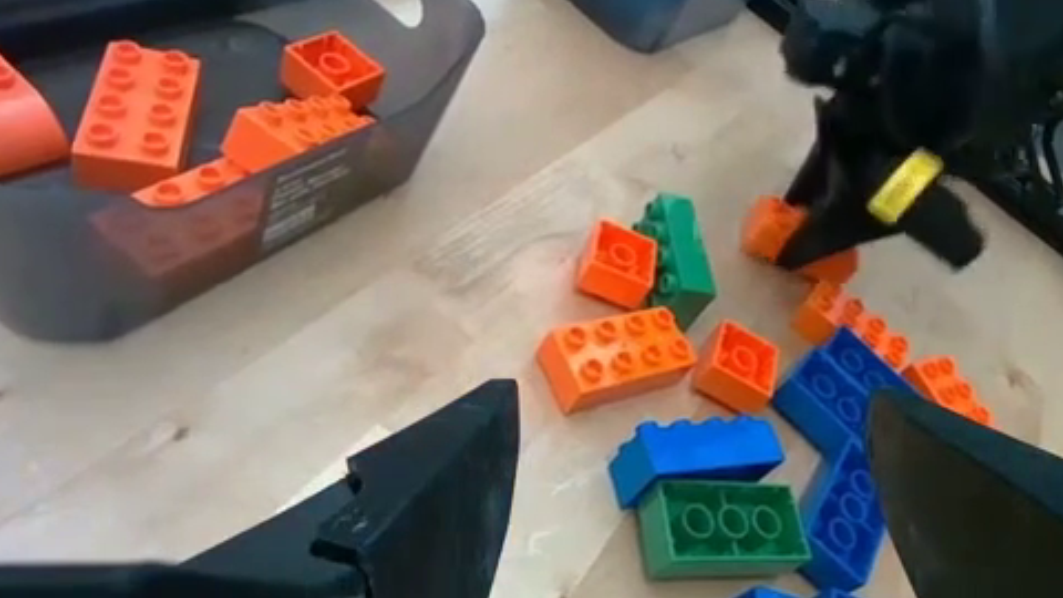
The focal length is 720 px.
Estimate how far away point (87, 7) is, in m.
0.293
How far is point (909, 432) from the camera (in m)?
0.091
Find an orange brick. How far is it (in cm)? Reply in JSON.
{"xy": [614, 357], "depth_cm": 30.6}
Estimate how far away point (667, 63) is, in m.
0.528
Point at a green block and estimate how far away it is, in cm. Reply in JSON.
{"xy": [723, 528], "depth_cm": 27.9}
